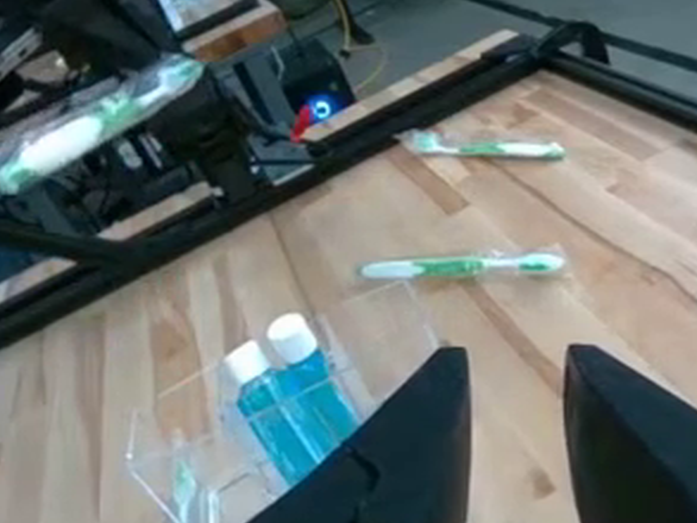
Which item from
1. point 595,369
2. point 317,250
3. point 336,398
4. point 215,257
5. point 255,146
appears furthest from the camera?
point 255,146

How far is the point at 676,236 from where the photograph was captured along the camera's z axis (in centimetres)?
51.2

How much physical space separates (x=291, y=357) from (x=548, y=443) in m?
0.15

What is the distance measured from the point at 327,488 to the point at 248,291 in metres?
0.66

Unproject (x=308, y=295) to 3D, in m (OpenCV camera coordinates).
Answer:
(-0.032, 0.029, 0.666)

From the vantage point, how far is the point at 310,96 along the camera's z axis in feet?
8.30

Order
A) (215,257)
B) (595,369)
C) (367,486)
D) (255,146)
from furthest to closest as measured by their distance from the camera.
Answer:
(255,146) > (215,257) > (595,369) > (367,486)

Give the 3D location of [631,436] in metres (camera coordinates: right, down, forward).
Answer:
(0.029, 0.018, 0.075)

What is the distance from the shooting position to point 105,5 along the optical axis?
1.505 ft

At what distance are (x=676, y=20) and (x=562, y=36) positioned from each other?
7.990 ft

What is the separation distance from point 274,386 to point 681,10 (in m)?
3.07

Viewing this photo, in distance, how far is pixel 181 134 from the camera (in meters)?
0.80

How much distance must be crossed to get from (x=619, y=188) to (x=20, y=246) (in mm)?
572

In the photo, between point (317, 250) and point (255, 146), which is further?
point (255, 146)

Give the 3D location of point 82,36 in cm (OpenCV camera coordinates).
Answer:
(-14.9, -12.8, 46.3)

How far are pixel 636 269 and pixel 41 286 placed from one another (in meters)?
0.65

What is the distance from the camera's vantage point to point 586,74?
0.77 metres

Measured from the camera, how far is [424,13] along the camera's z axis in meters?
4.33

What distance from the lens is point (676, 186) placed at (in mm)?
559

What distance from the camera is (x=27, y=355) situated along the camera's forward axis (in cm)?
80.6

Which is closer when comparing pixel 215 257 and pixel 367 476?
pixel 367 476

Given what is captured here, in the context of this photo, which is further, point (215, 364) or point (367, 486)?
point (215, 364)

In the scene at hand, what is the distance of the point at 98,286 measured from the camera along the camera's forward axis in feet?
2.76
